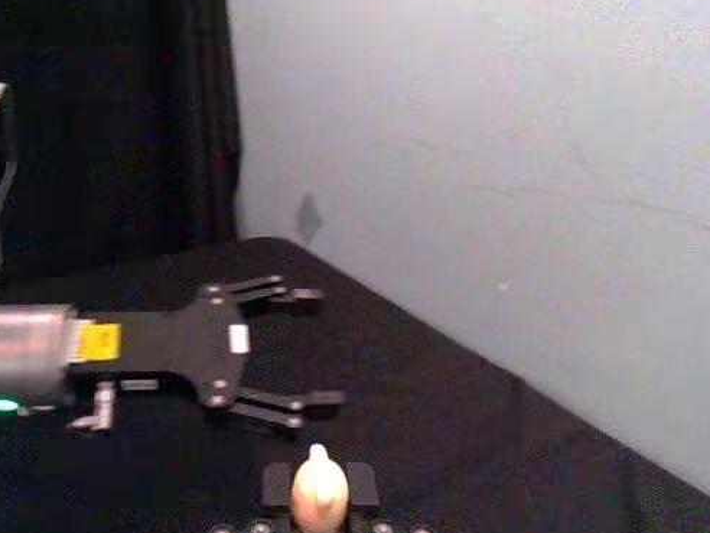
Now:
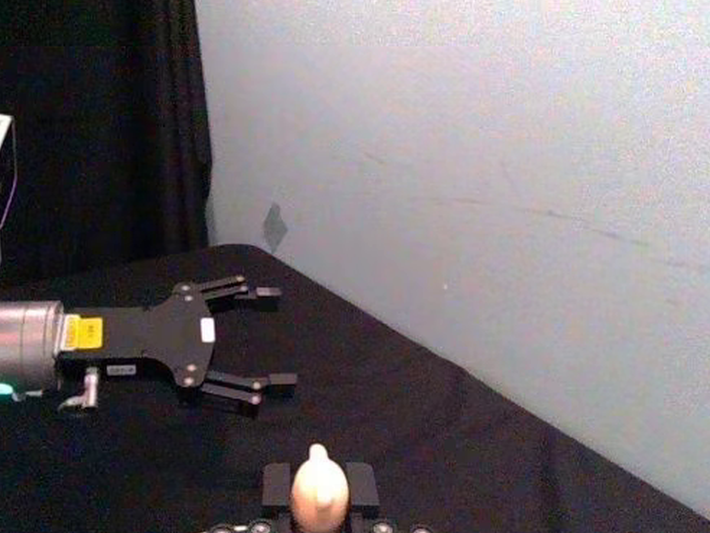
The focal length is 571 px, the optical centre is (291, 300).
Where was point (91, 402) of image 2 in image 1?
[104, 423]
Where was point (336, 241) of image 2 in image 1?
[376, 237]
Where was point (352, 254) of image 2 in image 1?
[394, 251]
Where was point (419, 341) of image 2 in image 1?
[469, 347]
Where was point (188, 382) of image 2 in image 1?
[216, 400]
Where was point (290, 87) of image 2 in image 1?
[326, 70]
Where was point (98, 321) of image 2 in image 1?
[114, 328]
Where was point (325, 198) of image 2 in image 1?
[364, 190]
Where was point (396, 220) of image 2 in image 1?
[444, 213]
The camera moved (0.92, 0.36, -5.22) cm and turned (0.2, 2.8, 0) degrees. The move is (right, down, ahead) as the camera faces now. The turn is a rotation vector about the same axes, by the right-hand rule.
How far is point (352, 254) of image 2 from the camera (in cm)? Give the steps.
Match in image 1: (394, 251)
Lens distortion: small
Without the rotation = (394, 251) rotated by (-0.2, -2.8, 0) degrees = (365, 253)
Parallax in x = 365 - 352 = 13 px
Pixels from centre = 365 - 291 = 74 px
Depth = (focal length × move right - pixels from centre × move ahead) / parallax = (571 × 0.92 - 74 × (-5.22)) / 13 = (525.32 - (-386.28)) / 13 = 911.6 / 13 = 70.1 cm
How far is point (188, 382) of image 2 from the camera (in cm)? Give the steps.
Match in image 1: (216, 400)
Lens distortion: small
Without the rotation = (216, 400) rotated by (-0.2, -2.8, 0) degrees = (187, 403)
Parallax in y = 403 - 382 = 21 px
Pixels from centre = 403 - 300 = 103 px
Depth = (focal length × move down - pixels from centre × move ahead) / parallax = (571 × 0.36 - 103 × (-5.22)) / 21 = (205.56 - (-537.66)) / 21 = 743.22 / 21 = 35.4 cm
